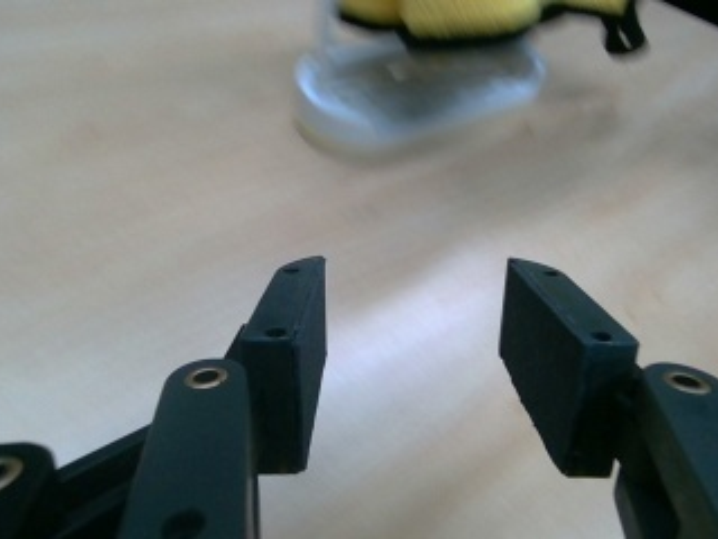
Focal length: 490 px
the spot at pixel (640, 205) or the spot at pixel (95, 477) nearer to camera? Pretty sure it's the spot at pixel (95, 477).
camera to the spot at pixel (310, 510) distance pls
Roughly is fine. Roughly 141mm.
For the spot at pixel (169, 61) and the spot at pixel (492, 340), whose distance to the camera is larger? The farther one is the spot at pixel (169, 61).
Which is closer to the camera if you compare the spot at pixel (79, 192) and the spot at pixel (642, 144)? It's the spot at pixel (79, 192).
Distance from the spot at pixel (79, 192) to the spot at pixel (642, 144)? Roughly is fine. I'd say 310mm.
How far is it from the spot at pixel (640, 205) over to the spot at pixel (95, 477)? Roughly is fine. 274mm
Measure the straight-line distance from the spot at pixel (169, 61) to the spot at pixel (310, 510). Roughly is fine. About 260mm apart.
